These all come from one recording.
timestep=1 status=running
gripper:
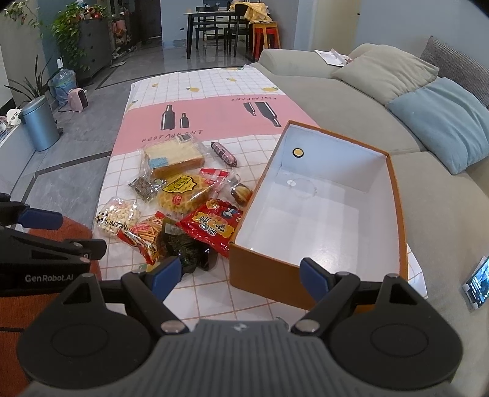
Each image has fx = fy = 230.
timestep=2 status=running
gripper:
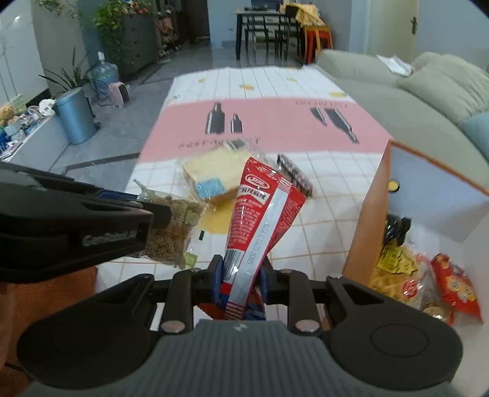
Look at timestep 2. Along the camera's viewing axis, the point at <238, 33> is 256.9 centimeters out.
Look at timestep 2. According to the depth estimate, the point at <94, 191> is 13.4 centimeters from the camera.
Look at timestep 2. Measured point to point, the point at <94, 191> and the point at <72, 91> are 172.1 centimeters apart.
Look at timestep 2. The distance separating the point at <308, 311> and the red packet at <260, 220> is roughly 8.2 centimeters.
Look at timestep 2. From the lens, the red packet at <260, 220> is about 14.1 centimeters away.
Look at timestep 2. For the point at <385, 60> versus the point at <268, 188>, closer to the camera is the point at <268, 188>.
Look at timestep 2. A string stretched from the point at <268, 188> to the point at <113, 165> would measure 121.1 centimeters.
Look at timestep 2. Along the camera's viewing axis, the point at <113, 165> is 110.1 centimeters out.
